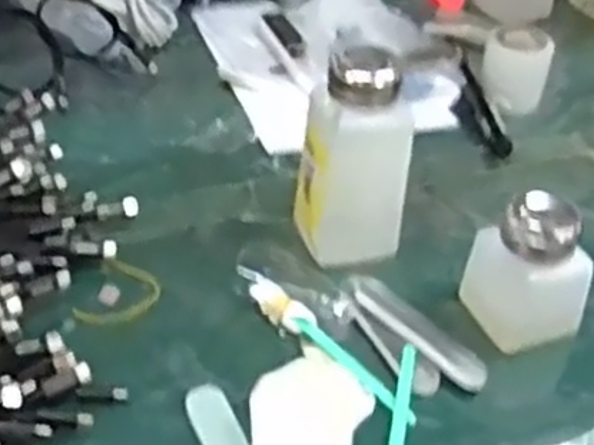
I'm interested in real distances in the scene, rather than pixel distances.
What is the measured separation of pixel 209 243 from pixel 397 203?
0.118 m

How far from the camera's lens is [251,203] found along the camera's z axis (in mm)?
622

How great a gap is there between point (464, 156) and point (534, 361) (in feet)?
0.649

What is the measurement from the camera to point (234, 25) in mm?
808

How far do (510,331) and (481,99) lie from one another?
253mm

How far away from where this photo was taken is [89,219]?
0.570 meters

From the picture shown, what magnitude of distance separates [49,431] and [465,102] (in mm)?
417

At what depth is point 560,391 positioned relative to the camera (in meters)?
0.512

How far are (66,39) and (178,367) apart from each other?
1.177 feet

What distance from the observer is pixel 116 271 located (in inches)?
22.06

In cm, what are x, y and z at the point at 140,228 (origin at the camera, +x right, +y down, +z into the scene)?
(-9.6, 0.4, 58.9)

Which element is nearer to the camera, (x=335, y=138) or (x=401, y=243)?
(x=335, y=138)

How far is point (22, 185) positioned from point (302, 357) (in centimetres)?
20.8

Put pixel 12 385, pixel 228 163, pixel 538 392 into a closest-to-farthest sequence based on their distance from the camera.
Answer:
pixel 12 385
pixel 538 392
pixel 228 163

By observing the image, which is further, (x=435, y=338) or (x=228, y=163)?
(x=228, y=163)

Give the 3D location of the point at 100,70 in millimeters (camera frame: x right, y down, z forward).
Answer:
(-155, -120, 754)

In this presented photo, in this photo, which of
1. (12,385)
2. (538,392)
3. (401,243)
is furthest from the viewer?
(401,243)

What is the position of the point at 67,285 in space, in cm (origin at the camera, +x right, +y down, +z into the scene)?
(-12.8, 3.5, 53.7)

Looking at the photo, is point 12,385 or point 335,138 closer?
point 12,385

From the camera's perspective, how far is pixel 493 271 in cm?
52.0

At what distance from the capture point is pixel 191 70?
0.760 meters

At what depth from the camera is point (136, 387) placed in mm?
490

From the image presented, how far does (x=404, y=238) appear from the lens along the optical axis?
0.601 metres
